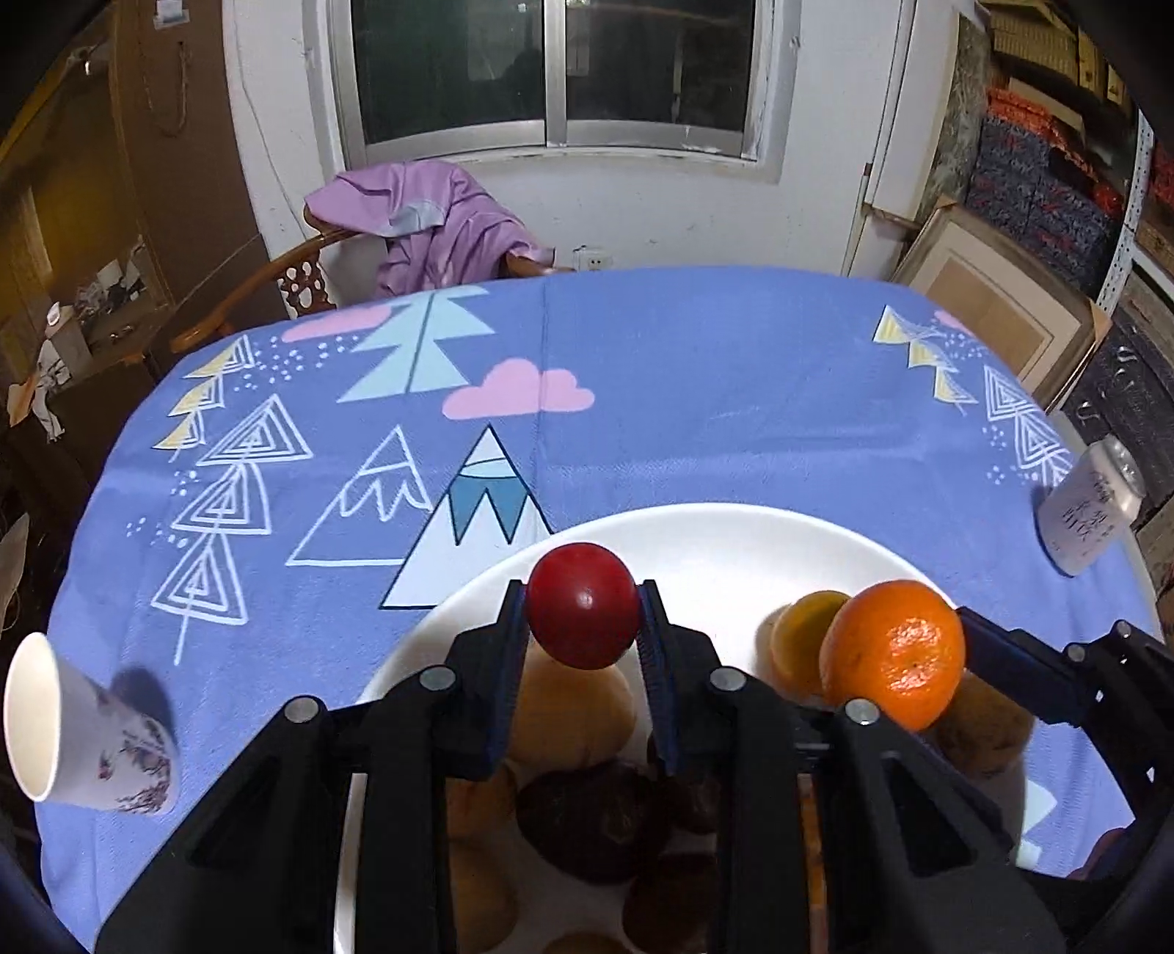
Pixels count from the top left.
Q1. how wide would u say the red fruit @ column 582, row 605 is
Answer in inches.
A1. 1.1in

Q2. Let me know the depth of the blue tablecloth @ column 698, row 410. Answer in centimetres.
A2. 25.0cm

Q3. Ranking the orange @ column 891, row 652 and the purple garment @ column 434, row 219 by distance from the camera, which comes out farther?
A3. the purple garment

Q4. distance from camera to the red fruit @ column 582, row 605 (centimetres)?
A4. 10.3cm

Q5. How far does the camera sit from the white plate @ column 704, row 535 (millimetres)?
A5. 165mm

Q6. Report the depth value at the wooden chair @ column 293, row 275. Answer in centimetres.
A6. 72.5cm

